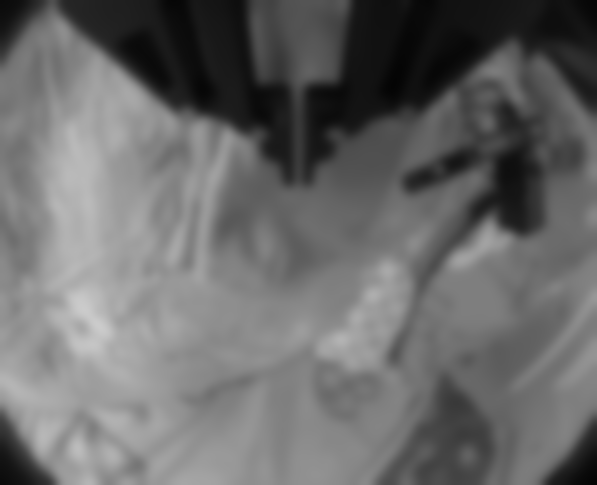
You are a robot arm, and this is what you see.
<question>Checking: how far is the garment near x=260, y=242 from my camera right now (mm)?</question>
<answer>Roughly 197 millimeters</answer>
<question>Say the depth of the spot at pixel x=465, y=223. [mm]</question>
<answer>Roughly 582 millimeters</answer>
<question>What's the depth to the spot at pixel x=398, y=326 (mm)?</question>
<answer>Roughly 580 millimeters</answer>
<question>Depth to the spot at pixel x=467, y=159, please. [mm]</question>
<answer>Roughly 140 millimeters</answer>
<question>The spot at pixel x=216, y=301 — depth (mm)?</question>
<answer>Roughly 268 millimeters</answer>
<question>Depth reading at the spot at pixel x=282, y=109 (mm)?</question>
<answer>Roughly 70 millimeters</answer>
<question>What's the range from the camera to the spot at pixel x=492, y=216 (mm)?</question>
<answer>Roughly 409 millimeters</answer>
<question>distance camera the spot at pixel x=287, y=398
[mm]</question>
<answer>Roughly 404 millimeters</answer>
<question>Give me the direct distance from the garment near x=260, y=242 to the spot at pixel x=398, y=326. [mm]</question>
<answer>Roughly 553 millimeters</answer>
